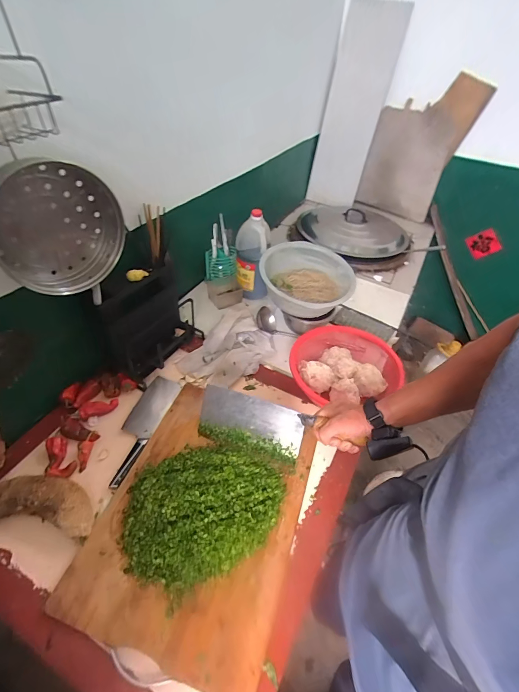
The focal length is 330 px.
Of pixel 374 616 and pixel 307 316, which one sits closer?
pixel 374 616

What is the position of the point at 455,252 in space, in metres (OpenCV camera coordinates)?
(1.073, -0.512, 1.828)

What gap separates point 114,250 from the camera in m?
0.756

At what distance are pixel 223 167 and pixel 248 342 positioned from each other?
23.51 inches

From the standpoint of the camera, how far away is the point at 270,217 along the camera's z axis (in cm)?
162.2

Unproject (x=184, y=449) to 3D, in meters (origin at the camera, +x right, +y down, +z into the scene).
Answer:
(-0.168, 0.231, 0.748)

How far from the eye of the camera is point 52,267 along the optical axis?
2.238 ft

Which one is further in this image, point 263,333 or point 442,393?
point 263,333

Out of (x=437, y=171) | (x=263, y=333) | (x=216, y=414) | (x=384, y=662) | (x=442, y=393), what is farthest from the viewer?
(x=437, y=171)

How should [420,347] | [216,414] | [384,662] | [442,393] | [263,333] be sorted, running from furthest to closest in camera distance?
1. [420,347]
2. [263,333]
3. [216,414]
4. [442,393]
5. [384,662]

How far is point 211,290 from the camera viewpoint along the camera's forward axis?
3.813 ft

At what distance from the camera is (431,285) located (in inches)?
87.69

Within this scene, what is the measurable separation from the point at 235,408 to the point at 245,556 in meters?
0.265

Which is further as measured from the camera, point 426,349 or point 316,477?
point 426,349

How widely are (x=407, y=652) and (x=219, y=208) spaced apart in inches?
47.29

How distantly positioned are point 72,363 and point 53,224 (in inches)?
13.20

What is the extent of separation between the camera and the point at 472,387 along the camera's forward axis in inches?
19.13

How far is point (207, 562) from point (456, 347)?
1.507 meters

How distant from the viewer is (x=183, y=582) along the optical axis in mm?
574

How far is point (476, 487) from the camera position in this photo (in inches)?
10.51

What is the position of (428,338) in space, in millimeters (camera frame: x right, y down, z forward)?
(1090, -46, 2157)

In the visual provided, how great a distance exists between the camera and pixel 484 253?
5.989 ft

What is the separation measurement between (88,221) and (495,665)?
2.788ft
